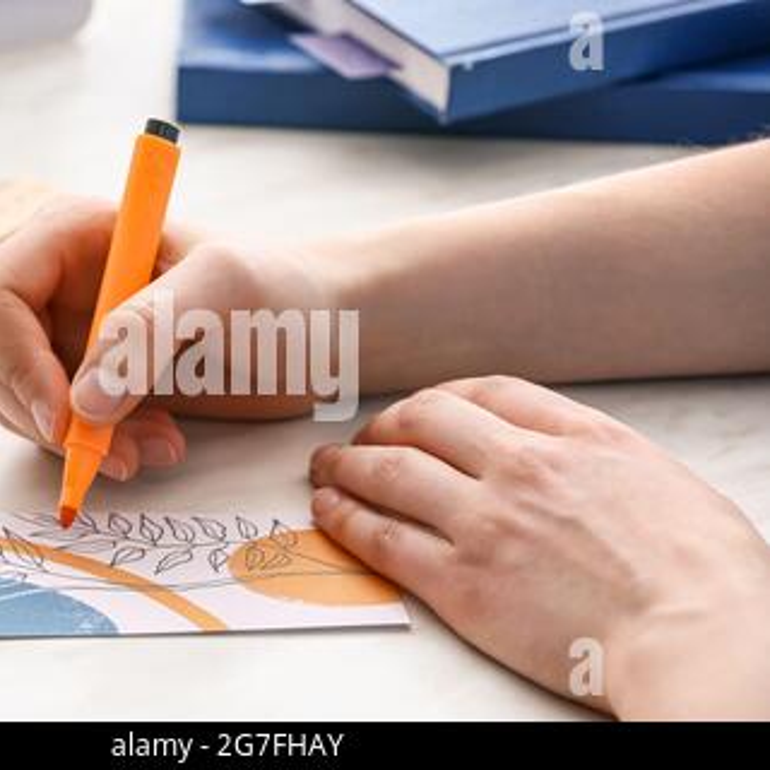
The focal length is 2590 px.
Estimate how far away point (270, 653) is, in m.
0.719
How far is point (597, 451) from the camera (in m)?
0.758
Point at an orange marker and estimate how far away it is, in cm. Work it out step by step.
Location: (123, 285)
Endpoints: (66, 525), (162, 121)
Size in the image = √((162 - 66)² + (525 - 121)²) = 415 px
True size ≈ 12.5 cm
Depth = focal length · true size / size in the image = 2590 · 12.5 / 415 = 78.0 cm
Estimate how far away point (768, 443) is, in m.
0.816
